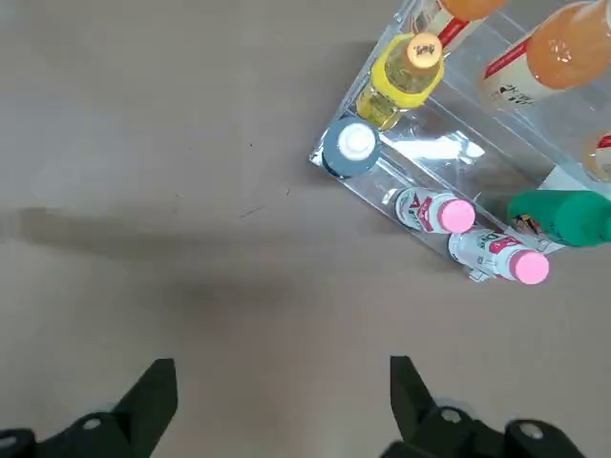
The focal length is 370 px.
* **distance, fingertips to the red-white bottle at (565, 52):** 31.6 centimeters.
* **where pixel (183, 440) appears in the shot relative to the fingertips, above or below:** Below.
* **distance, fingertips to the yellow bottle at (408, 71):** 27.0 centimeters.
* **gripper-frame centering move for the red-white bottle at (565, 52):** 21.1 centimeters right, then 17.8 centimeters up.
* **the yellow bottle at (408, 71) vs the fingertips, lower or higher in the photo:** Higher.
